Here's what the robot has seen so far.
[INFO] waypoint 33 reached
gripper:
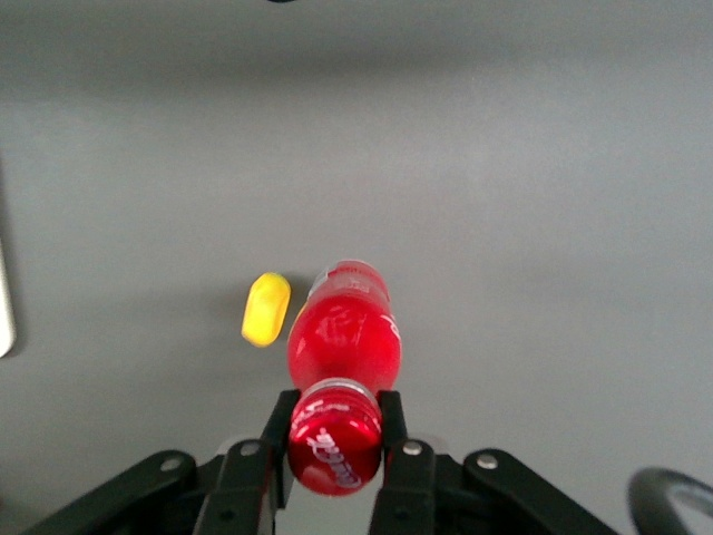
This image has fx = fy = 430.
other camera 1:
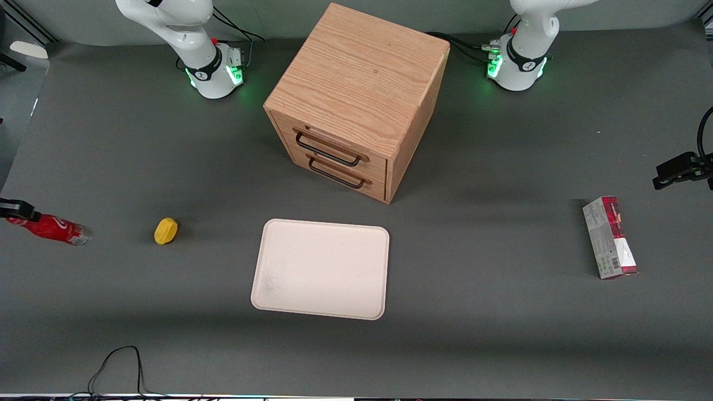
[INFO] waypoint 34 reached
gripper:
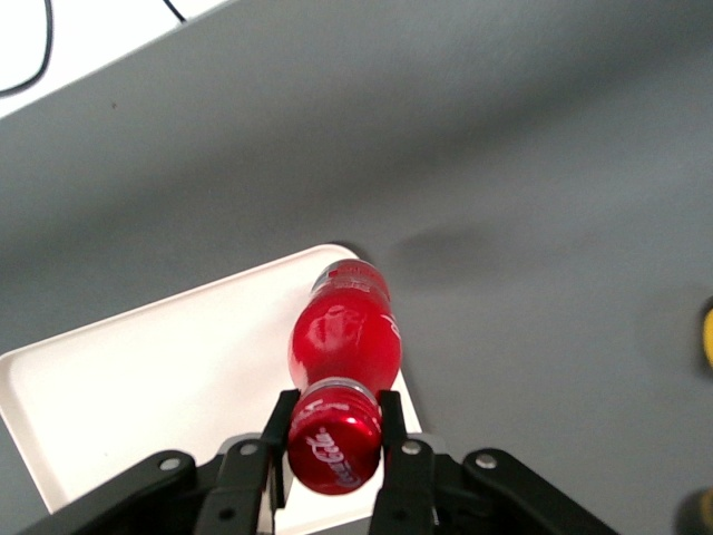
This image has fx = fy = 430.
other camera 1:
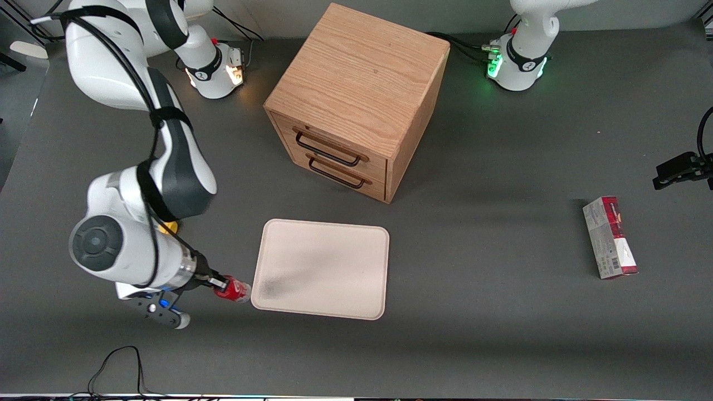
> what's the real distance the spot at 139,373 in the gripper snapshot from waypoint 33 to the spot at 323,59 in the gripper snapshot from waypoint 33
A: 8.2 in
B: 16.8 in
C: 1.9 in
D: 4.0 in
B
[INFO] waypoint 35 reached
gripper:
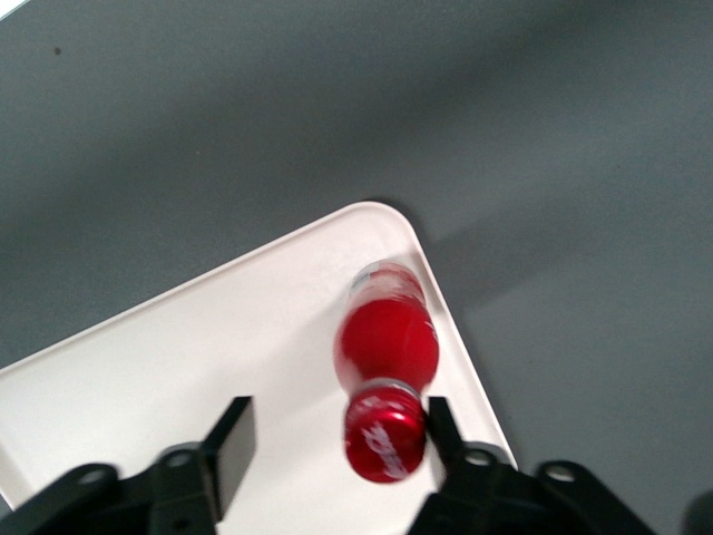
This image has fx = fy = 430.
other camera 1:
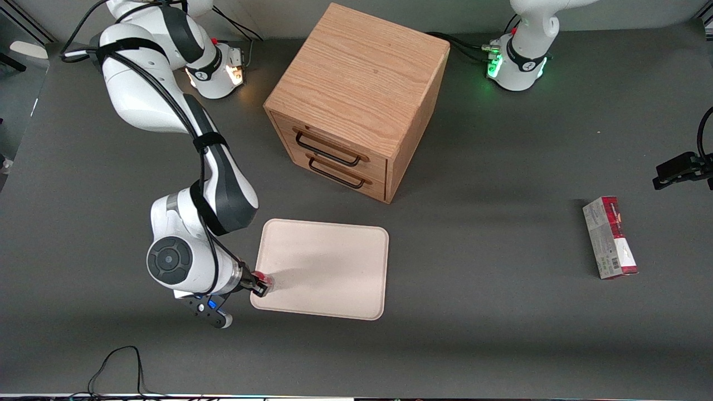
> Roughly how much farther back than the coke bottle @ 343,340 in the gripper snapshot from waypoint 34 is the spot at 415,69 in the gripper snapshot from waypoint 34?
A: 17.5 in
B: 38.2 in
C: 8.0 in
C
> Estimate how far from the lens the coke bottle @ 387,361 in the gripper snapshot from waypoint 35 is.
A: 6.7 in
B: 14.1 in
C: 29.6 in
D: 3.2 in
A
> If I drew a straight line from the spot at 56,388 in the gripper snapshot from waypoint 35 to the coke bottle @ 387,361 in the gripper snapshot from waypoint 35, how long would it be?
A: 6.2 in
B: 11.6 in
B
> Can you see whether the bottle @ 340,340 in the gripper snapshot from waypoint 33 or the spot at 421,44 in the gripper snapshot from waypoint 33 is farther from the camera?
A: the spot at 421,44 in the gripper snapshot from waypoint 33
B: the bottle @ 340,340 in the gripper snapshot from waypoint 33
A
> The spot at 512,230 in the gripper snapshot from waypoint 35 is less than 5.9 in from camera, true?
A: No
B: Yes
A
